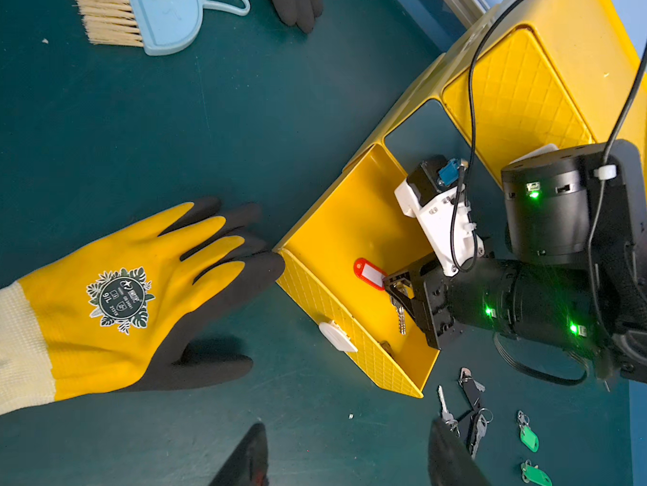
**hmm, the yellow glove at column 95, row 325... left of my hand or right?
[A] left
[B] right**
A

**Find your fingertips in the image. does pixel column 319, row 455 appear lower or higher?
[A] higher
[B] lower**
B

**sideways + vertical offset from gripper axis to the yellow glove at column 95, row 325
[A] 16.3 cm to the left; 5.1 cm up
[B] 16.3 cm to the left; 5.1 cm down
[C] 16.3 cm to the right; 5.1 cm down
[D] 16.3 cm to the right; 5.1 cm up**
B

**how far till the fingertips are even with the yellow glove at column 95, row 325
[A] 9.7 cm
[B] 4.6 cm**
A

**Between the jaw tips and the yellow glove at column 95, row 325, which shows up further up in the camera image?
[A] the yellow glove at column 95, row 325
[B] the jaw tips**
A

